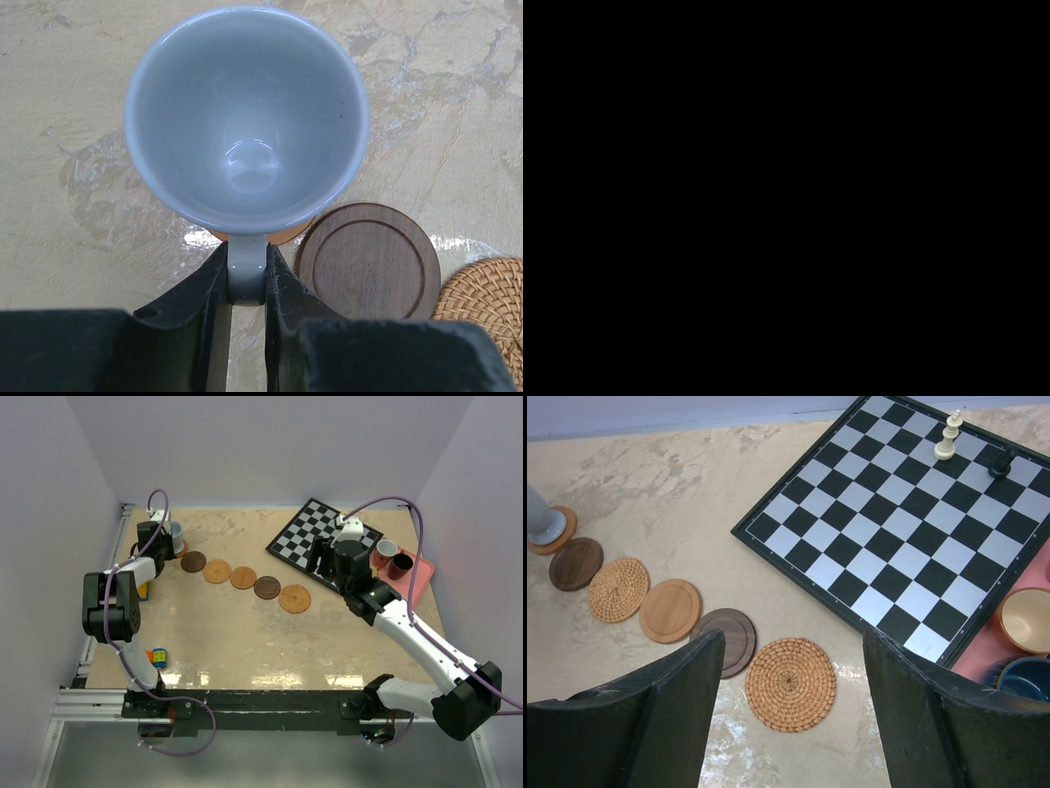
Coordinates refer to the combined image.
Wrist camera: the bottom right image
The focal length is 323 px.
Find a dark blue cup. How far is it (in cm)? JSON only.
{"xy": [1025, 677], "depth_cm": 32.2}
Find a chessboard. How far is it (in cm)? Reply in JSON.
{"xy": [895, 535], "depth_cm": 39.1}
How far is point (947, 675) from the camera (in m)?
0.089
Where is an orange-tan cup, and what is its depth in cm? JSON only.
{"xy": [1025, 621], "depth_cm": 30.0}
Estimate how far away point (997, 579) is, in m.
0.352
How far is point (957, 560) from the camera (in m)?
0.367
